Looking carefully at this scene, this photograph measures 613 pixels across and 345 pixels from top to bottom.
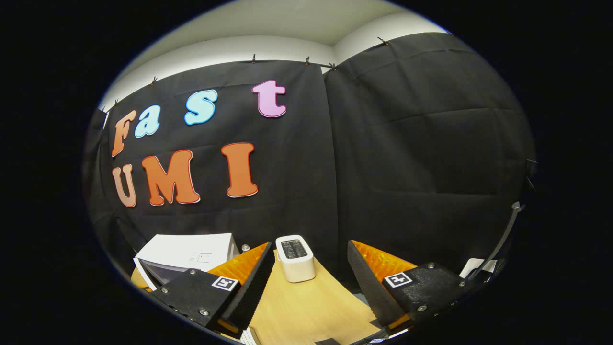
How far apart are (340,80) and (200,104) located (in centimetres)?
88.9

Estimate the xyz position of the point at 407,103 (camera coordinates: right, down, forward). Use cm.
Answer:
(44.9, -37.2, 50.5)

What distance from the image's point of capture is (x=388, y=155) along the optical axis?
0.667m

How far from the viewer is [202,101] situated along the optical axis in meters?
0.577

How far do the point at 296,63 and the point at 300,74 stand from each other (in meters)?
0.116

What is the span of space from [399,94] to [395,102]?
0.056 meters

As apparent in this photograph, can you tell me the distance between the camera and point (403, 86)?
48.4 centimetres

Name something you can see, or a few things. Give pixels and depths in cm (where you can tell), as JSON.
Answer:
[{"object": "microwave", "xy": [187, 250]}, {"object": "toaster", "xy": [295, 257], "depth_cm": 49.6}]

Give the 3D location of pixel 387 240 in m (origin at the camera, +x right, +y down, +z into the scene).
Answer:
(0.443, 0.408, 0.695)

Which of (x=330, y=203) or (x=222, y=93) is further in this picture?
(x=330, y=203)

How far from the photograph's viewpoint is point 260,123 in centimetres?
74.5

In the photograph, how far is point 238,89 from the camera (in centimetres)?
65.1

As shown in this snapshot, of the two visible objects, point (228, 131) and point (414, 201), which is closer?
point (414, 201)

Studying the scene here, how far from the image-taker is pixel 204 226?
655 mm

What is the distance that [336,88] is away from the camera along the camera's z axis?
0.876m

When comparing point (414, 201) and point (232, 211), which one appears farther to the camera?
point (232, 211)

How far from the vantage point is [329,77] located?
90.0 cm

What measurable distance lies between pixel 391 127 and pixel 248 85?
0.802 meters
